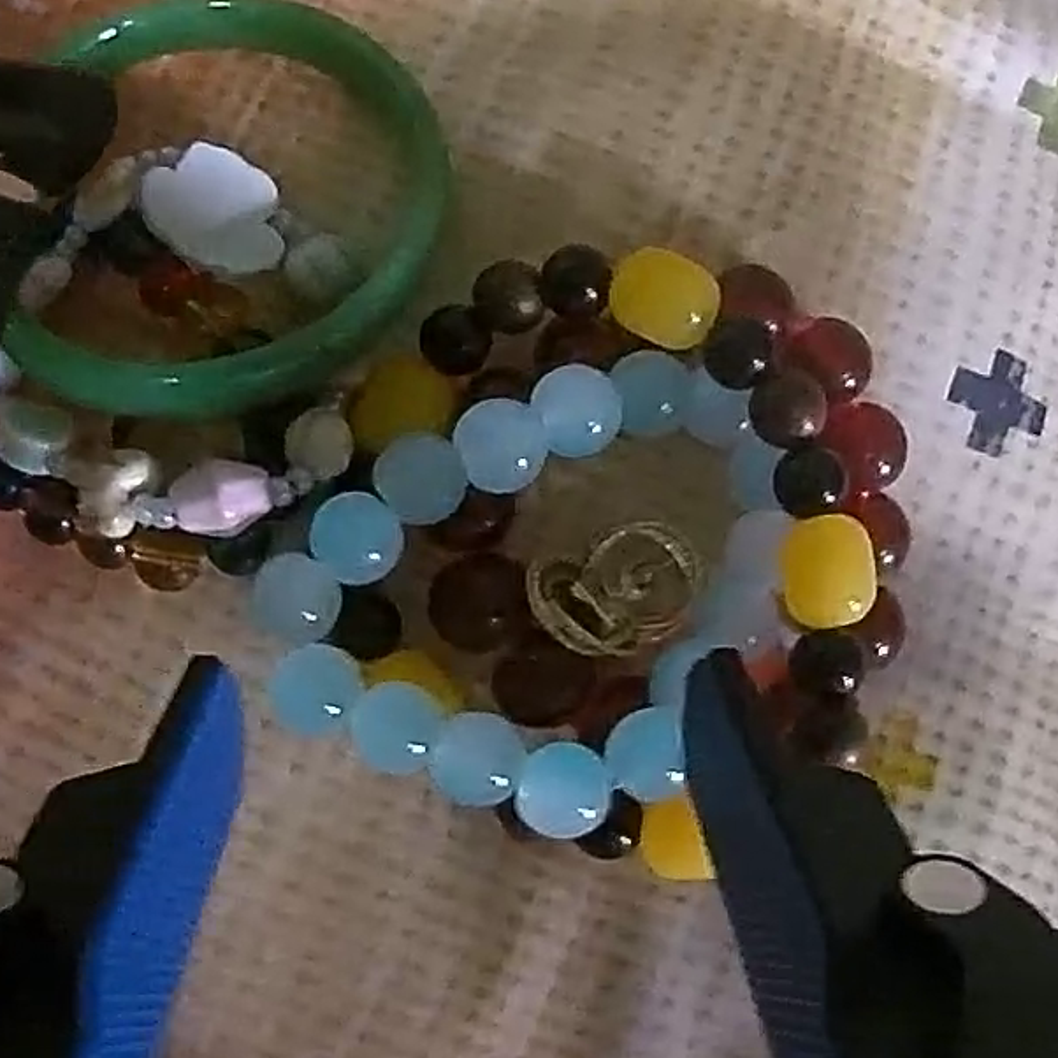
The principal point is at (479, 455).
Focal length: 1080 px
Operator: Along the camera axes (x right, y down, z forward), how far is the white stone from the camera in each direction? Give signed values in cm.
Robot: -3.8, -3.1, 14.6
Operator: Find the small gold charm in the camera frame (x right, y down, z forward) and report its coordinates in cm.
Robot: 1.9, 2.1, 14.2
